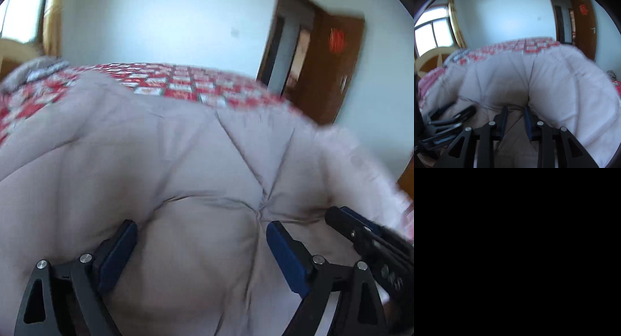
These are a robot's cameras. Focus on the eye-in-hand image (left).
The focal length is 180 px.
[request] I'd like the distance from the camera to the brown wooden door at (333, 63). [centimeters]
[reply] 138.2 centimeters from the camera.
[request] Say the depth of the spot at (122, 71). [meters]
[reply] Approximately 0.690 meters.
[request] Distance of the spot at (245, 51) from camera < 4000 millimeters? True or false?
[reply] true
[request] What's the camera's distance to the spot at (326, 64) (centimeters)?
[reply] Around 149.8 centimeters.
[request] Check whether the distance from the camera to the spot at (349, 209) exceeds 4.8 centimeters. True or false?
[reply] true
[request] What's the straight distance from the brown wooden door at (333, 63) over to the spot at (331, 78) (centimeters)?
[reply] It's about 21.0 centimeters.
